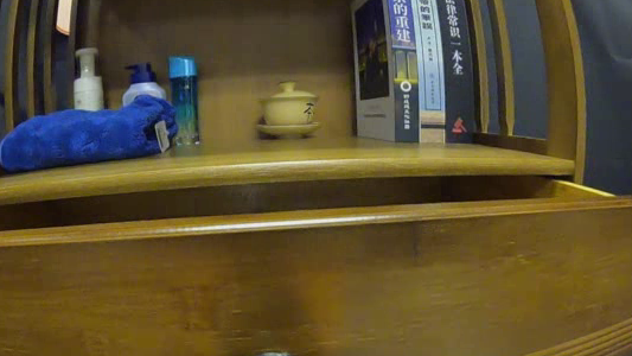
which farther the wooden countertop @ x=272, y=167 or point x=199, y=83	Point x=199, y=83
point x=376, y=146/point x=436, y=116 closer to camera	Point x=376, y=146
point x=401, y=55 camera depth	46.1 cm
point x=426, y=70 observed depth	46.7 cm
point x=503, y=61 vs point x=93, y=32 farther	Point x=93, y=32
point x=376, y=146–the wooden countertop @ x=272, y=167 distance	16.3 cm
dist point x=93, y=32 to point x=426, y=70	57.0 cm
